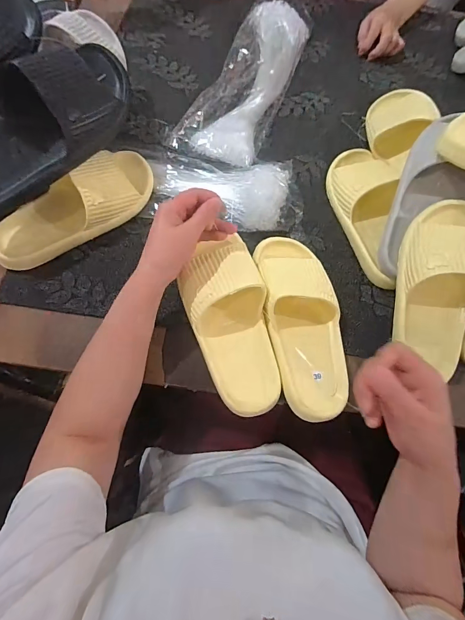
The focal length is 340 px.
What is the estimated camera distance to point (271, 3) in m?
0.704

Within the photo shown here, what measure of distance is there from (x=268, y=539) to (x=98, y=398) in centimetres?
22.4

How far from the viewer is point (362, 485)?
0.528 meters

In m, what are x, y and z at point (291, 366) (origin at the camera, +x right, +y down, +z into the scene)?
(0.075, 0.072, 0.436)

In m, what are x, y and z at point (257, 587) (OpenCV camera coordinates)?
(0.019, 0.214, 0.265)

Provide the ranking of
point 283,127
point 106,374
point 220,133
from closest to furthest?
point 106,374 < point 220,133 < point 283,127

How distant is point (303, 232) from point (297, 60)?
411 mm

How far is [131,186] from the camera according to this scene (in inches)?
20.29

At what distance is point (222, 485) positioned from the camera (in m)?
0.441

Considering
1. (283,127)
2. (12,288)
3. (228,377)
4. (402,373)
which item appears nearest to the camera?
(402,373)

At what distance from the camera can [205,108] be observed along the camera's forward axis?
23.79 inches

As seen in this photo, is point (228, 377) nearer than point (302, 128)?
Yes

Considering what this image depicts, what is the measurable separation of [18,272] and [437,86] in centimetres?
88.2

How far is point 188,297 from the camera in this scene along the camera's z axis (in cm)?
43.7

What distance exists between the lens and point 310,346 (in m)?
0.454

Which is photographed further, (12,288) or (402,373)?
(12,288)

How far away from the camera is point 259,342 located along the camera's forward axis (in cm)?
44.4

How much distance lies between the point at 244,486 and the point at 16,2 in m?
0.664

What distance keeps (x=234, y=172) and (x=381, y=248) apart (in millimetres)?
253

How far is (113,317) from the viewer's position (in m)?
0.392

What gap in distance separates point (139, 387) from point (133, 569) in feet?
0.633

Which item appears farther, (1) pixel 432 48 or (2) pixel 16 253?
(1) pixel 432 48

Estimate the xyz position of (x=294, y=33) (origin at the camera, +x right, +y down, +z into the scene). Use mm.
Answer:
(127, -565, 703)
